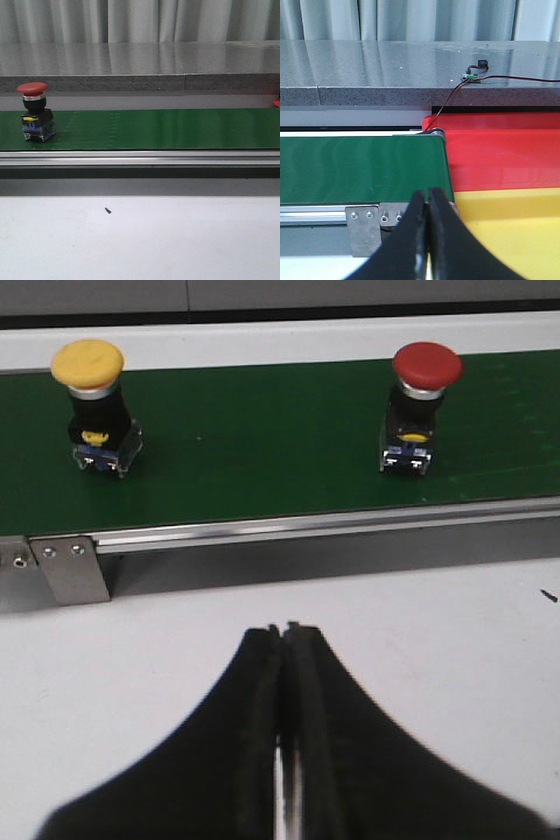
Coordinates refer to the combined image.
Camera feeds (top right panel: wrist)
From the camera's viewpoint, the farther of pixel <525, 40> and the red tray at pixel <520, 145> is pixel <525, 40>.
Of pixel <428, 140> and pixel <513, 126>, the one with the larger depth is pixel <513, 126>.
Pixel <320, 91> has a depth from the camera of fifty-six centimetres.
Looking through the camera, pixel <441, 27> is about one hundred sixteen centimetres away.
